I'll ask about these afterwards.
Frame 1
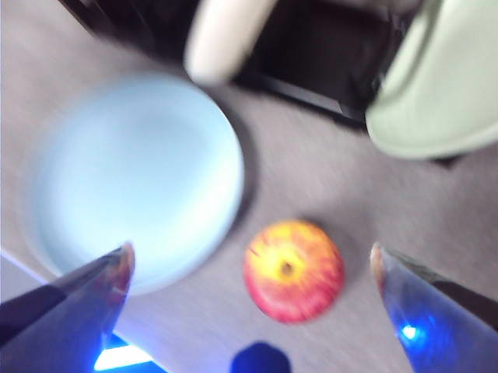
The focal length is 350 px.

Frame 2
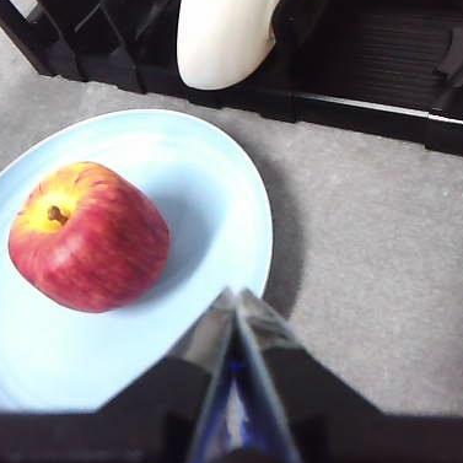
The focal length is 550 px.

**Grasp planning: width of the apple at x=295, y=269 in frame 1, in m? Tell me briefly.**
Just about 0.065 meters.

